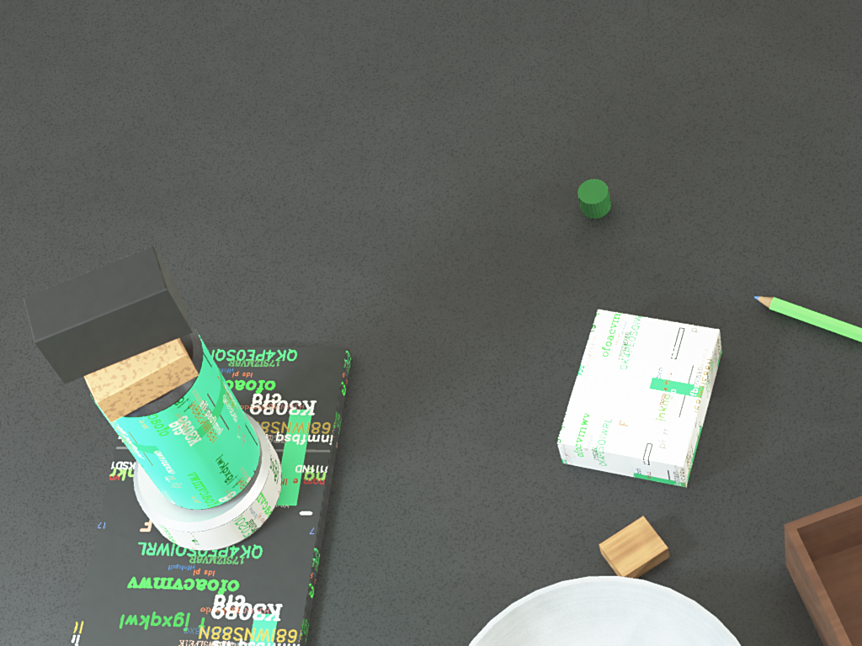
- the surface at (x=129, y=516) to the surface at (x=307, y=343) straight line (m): 0.158
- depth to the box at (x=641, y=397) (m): 1.025
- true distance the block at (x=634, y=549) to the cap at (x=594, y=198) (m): 0.245
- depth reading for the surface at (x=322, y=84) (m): 1.237
